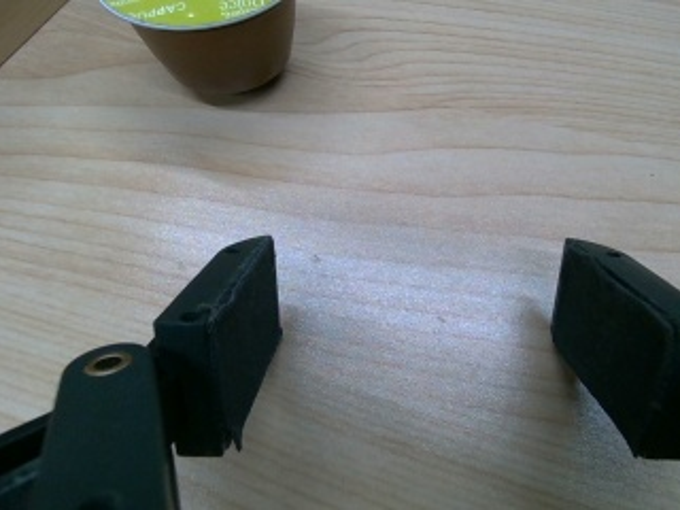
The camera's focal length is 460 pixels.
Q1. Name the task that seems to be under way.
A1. Possibly picking up a coffee capsule

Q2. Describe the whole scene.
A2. Two black gripper fingers are held open over a light wood-grain surface, with nothing between them. A brown capsule with a yellow-green lid stands near the top left, partly cut off by the edge of the photo.

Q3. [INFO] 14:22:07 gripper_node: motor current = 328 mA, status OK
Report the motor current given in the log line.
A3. 328 mA

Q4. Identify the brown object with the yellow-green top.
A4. It looks like a coffee capsule, with a brown cup and a printed foil lid.

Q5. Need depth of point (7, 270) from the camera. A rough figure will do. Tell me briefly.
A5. 0.12 m from the camera.

